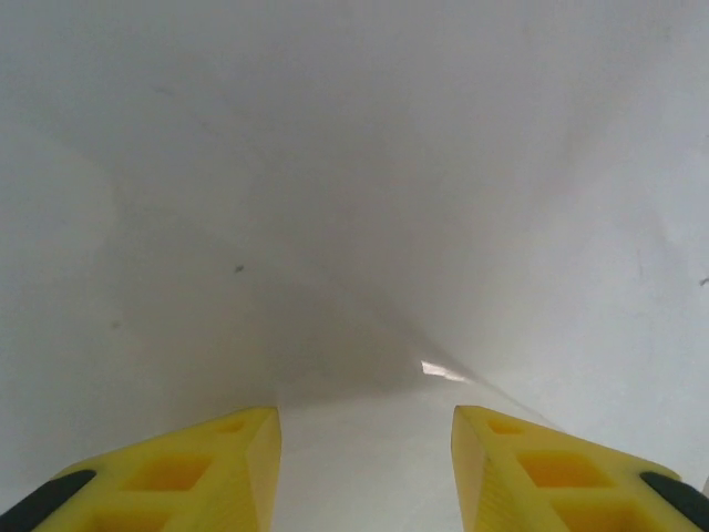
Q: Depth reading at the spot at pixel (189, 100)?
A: ~75 mm.
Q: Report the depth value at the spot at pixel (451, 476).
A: ~117 mm.
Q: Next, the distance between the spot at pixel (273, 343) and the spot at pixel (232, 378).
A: ~12 mm.
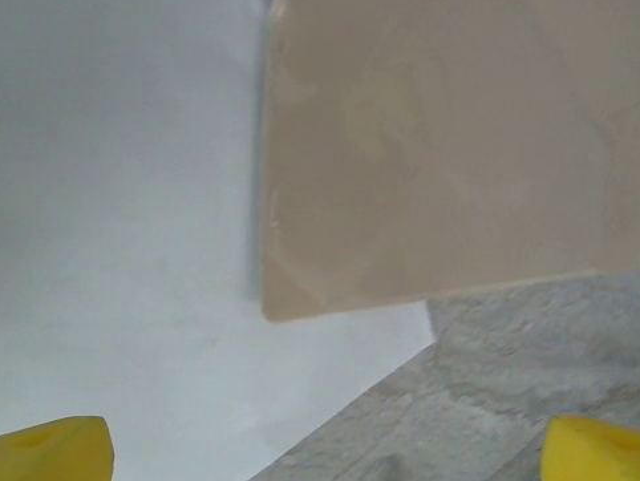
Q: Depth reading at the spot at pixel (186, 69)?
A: ~140 mm.
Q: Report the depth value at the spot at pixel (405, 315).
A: ~204 mm.
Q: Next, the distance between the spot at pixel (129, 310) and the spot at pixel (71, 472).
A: ~71 mm.
